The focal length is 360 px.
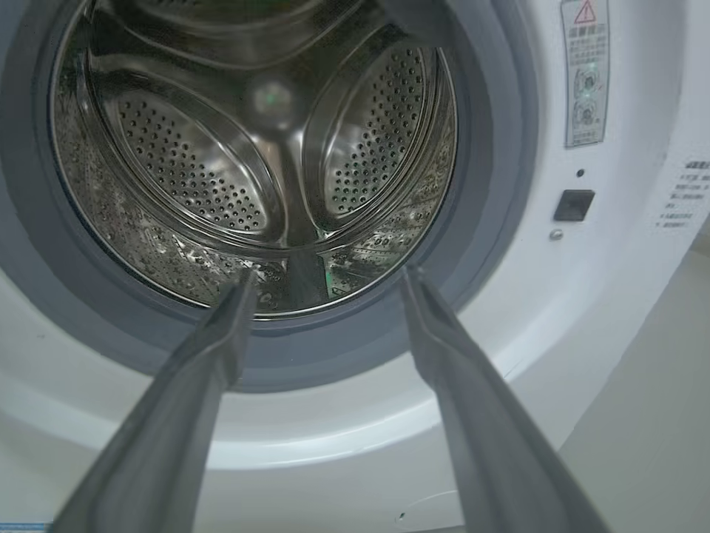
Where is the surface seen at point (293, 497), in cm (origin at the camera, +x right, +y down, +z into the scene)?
(-6.4, 23.8, 37.5)

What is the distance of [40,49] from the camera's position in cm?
19.9

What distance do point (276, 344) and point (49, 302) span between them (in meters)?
0.173

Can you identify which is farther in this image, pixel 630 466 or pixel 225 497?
pixel 630 466

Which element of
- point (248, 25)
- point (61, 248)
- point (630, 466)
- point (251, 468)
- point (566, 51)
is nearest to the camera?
point (566, 51)

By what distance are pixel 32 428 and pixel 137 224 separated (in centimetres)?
33.4

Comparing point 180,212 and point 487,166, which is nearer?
point 487,166

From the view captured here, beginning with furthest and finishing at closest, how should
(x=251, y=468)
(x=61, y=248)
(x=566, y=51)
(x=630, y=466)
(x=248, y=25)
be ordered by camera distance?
1. (x=630, y=466)
2. (x=248, y=25)
3. (x=251, y=468)
4. (x=61, y=248)
5. (x=566, y=51)

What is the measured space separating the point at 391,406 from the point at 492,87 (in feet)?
0.905

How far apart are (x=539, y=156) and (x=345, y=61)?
1.306 ft

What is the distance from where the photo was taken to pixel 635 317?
0.300 m

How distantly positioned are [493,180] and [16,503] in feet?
1.674

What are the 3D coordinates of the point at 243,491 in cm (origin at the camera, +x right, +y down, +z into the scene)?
(-11.1, 22.3, 35.7)

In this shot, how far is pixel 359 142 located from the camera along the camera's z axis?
23.62 inches

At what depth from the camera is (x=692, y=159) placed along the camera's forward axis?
0.739ft

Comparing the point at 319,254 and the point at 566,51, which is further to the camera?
the point at 319,254

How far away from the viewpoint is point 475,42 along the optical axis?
0.187 m

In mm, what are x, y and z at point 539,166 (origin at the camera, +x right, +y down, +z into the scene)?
(117, -64, 235)

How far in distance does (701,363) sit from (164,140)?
116.8 centimetres

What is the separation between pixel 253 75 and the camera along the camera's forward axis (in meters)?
0.508

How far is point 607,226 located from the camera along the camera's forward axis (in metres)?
0.259

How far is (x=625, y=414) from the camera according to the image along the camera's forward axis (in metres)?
0.694

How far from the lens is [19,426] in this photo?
0.864ft
